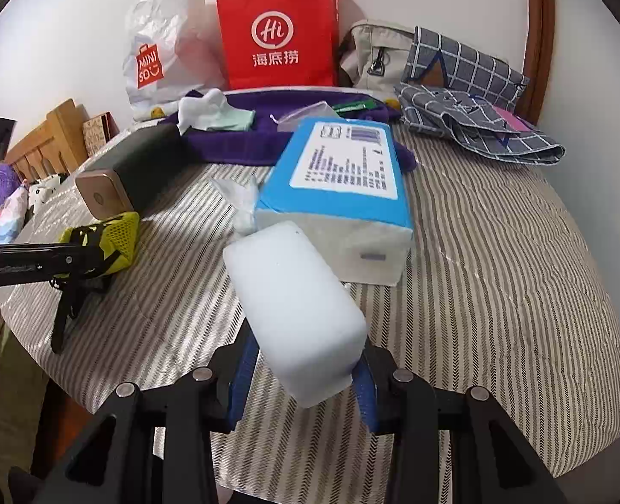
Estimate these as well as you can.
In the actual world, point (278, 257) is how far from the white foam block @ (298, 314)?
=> Straight-line distance, point (278, 257) to the white foam block @ (298, 314): 0.9 inches.
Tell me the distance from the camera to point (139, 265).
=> From the viewpoint of this photo, point (139, 265) is 7.6 inches away.
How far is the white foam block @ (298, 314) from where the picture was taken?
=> The camera depth at the white foam block @ (298, 314) is 3.1 inches.
